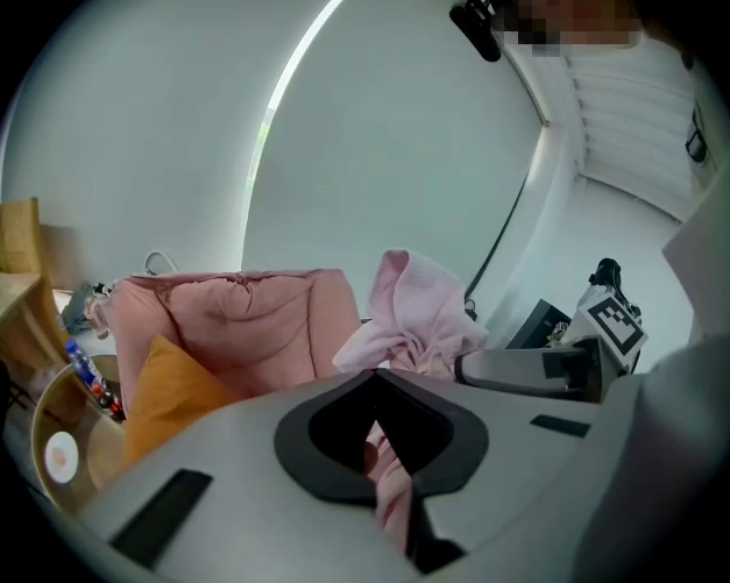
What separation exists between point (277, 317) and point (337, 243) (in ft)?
1.339

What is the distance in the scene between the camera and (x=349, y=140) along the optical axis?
516 mm

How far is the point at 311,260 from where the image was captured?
28.06 inches

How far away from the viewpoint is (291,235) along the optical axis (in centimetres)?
62.3

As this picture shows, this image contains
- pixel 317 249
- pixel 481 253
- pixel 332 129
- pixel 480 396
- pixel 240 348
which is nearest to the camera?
pixel 480 396

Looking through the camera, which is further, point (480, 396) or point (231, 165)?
point (231, 165)

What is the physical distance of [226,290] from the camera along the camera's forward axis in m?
0.350

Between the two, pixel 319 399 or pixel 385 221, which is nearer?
pixel 319 399

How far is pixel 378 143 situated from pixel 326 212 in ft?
1.132

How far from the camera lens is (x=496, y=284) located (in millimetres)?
1384

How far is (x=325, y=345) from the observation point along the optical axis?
528mm

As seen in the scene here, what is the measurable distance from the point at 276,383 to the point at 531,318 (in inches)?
81.22

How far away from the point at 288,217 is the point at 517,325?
2.485 meters

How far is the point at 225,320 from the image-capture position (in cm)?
34.6

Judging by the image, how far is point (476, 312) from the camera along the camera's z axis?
5.029 feet

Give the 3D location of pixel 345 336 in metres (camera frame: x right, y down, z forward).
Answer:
(-0.061, 0.140, 0.531)

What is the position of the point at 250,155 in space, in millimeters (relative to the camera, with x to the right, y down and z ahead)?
(-385, -454, 439)
